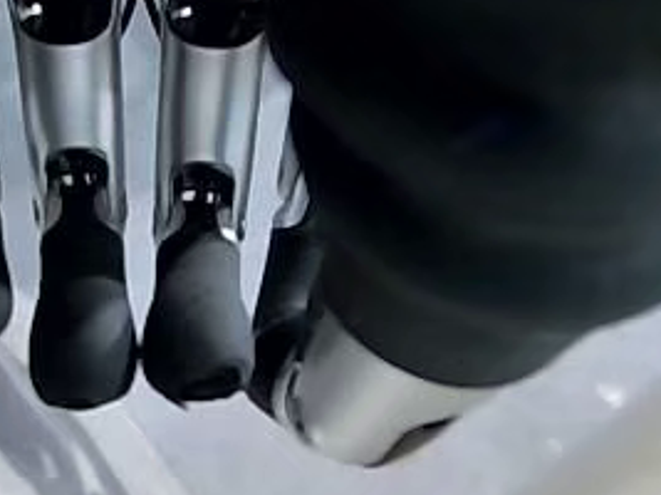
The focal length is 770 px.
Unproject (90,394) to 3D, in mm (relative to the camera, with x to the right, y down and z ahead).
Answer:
(-39, 24, 120)

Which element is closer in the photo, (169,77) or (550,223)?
(550,223)

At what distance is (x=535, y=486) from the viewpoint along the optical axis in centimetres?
19.2

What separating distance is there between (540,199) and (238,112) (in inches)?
3.01

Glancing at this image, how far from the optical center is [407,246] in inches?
3.11

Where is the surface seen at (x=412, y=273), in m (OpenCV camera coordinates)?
(0.008, 0.003, 0.080)

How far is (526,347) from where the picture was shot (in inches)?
3.51

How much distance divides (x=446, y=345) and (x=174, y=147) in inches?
2.71

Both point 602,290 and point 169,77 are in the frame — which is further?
point 169,77

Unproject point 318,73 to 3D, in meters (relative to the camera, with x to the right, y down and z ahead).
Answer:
(-0.001, -0.015, 0.071)

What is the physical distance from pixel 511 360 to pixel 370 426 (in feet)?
0.085

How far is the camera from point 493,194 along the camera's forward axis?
0.232ft

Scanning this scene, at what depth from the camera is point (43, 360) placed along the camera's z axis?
0.120 meters

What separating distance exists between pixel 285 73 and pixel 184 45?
5.9 centimetres

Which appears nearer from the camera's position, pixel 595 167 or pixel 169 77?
pixel 595 167

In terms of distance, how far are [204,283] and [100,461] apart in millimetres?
74

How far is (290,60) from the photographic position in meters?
0.073

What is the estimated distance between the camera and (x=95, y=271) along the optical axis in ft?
0.427

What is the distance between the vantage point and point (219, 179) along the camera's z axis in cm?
14.0

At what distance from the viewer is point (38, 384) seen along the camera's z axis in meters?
0.120
